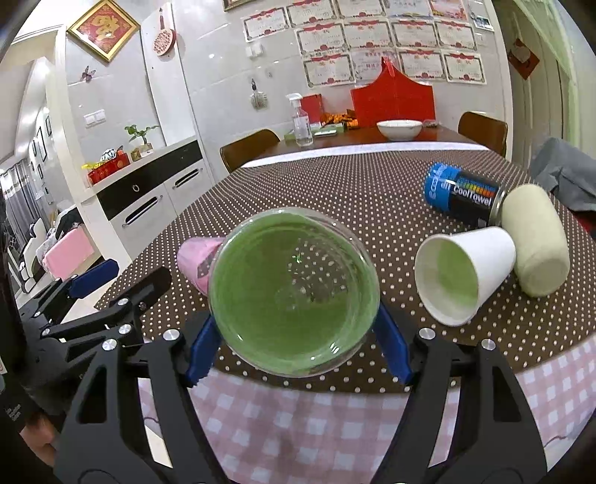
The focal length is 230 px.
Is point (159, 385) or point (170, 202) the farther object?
point (170, 202)

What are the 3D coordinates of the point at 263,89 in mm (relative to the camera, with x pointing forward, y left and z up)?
(1224, 219, 863)

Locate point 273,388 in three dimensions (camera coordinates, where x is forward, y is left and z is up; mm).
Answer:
(145, 20, -122)

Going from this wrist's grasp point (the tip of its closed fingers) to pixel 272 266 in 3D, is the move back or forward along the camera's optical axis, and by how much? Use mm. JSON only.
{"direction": "back", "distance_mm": 31}

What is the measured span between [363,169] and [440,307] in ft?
1.27

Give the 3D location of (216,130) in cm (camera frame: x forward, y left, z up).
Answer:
(143.3, 57.7, 69.6)

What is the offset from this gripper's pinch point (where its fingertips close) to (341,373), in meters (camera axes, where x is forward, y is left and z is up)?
(0.015, -0.030, -0.070)

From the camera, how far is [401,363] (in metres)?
0.07

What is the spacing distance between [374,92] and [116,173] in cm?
135.2

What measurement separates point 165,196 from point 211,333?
1387 mm

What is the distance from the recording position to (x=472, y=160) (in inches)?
17.53

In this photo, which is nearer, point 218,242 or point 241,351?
point 241,351

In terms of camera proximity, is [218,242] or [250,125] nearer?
[218,242]

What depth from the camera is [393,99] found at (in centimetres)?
92.4

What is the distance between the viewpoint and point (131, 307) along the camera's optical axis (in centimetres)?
9.8

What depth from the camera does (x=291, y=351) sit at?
0.305 ft

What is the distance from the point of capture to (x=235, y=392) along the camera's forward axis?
0.474 feet

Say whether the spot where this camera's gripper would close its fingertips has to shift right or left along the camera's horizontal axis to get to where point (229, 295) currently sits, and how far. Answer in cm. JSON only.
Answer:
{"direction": "left", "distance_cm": 3.1}

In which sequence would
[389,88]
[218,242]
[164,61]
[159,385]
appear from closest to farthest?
[159,385], [218,242], [389,88], [164,61]

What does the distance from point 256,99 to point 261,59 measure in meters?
0.27

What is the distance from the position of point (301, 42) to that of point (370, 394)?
58.71 inches

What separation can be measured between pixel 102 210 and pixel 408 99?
1577 mm

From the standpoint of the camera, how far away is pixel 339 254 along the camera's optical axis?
94mm

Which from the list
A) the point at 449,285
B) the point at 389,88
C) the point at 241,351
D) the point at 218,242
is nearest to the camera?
the point at 241,351

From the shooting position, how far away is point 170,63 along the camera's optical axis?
1.16m

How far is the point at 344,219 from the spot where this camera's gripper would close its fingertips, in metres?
0.22

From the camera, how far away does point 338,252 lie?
0.310 ft
